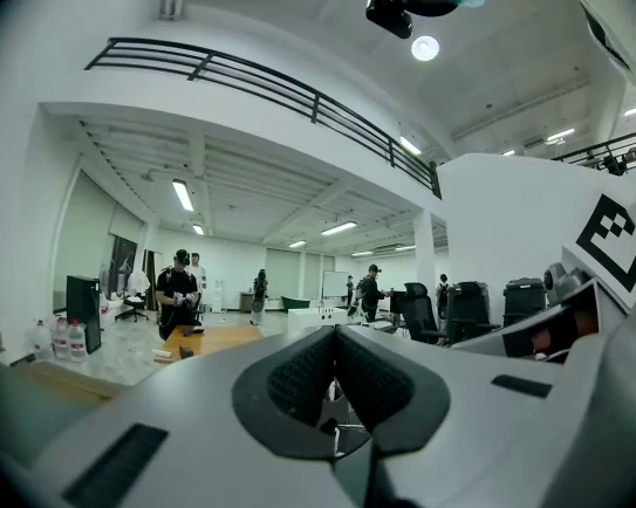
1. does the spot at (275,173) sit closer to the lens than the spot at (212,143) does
No.
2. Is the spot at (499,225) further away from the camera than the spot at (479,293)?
Yes.
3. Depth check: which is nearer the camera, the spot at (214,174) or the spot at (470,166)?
spot at (214,174)
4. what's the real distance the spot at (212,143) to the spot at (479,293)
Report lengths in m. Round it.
3.8
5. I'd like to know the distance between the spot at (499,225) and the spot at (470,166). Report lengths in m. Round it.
1.5
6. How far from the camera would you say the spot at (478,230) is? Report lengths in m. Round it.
2.8
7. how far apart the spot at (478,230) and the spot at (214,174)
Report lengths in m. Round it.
5.0
